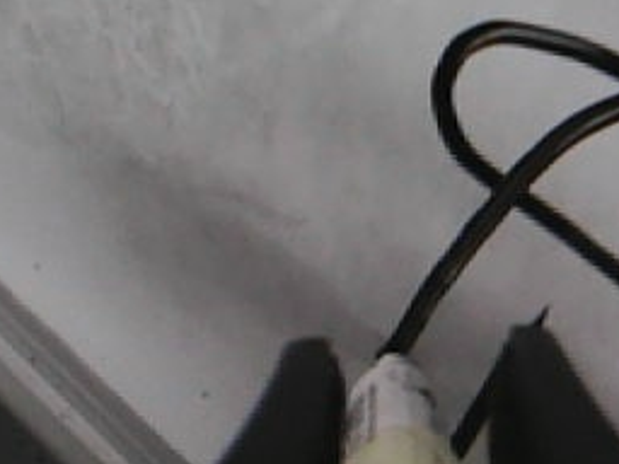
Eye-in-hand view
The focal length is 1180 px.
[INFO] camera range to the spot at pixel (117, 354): 24 cm
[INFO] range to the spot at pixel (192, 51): 21 cm
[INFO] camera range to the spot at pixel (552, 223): 18 cm
